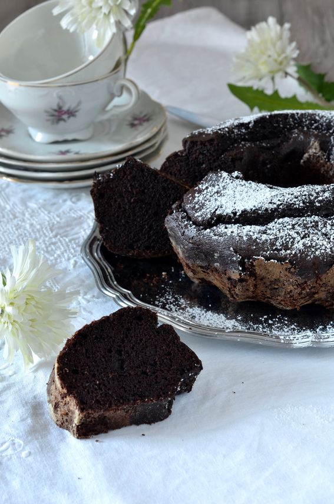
Could a parallel gripper set to 30mm close around the white chrysanthemum flower at (266, 55)? True or false? false
How far does the teacup handle at (118, 93) lie from the point of view of this shot? 742mm
Depth of the green leaf at (271, 99) from the viewer? 748mm
